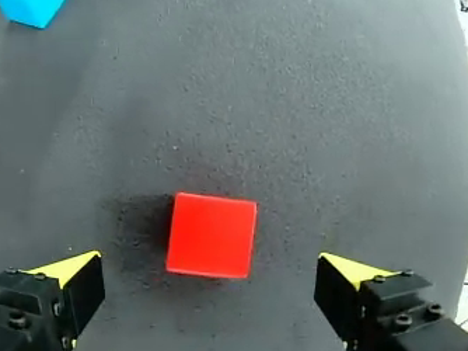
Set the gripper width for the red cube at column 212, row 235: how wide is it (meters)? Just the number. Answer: 0.031
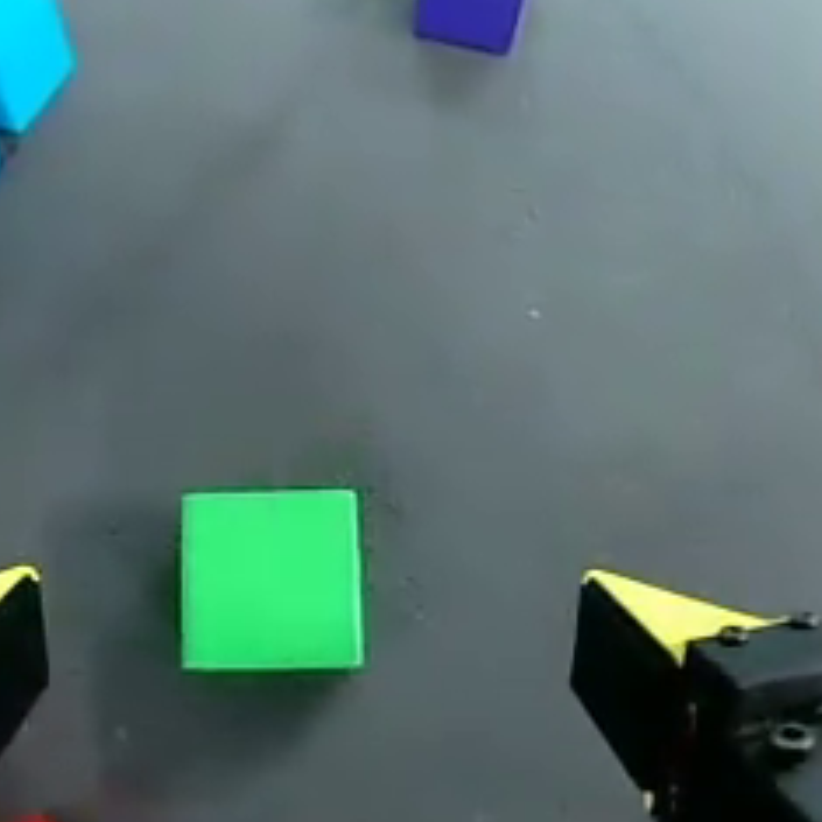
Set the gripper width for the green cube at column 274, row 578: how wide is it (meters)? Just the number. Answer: 0.030
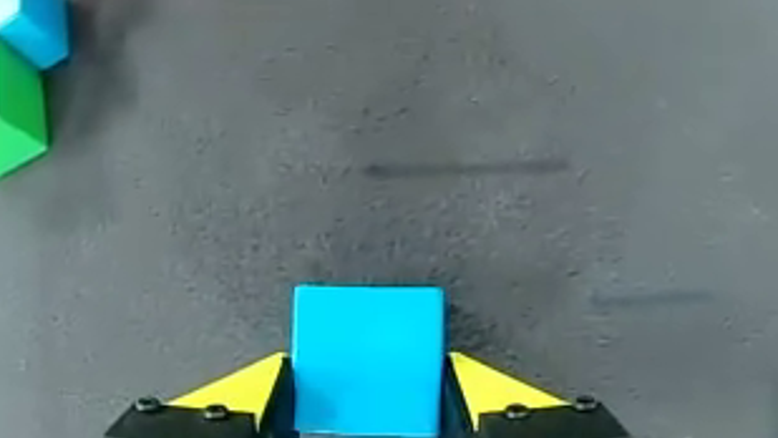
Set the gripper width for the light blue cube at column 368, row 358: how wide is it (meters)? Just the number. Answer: 0.029
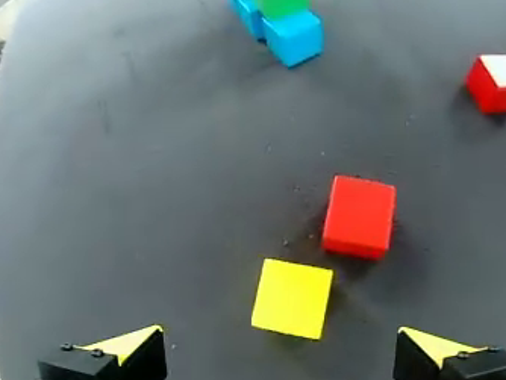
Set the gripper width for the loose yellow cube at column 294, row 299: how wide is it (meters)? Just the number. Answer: 0.031
